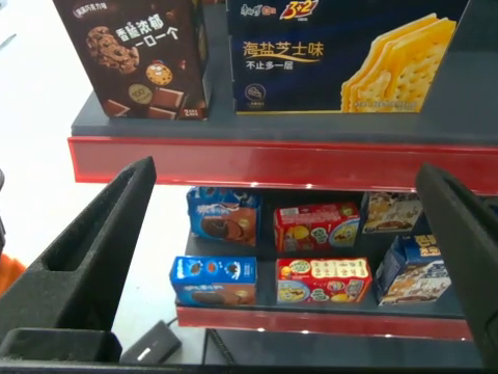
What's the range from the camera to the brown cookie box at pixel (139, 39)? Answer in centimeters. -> 23.6
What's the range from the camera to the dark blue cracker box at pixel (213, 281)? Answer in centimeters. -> 53.3
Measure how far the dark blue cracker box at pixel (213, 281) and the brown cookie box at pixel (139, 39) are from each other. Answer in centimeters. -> 38.5
